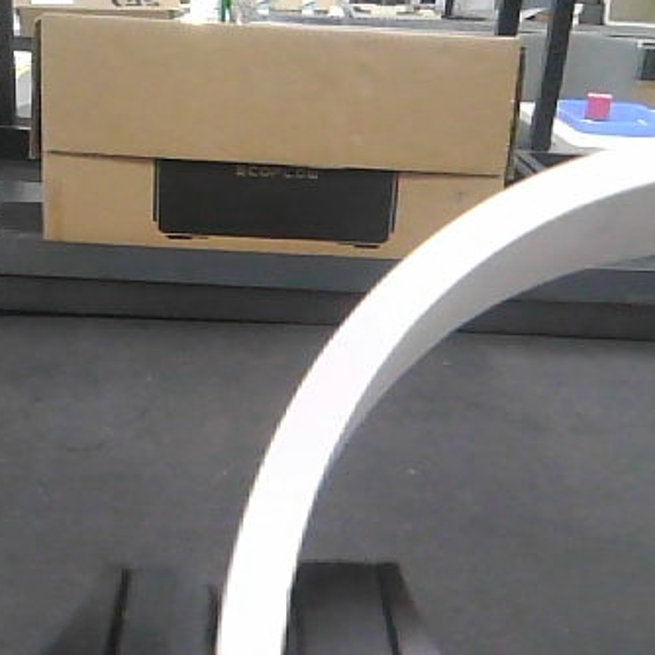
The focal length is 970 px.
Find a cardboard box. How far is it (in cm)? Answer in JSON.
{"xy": [201, 136], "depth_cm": 93.6}
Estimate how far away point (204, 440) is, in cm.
76.7
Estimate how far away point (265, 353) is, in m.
0.92
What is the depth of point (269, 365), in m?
0.90
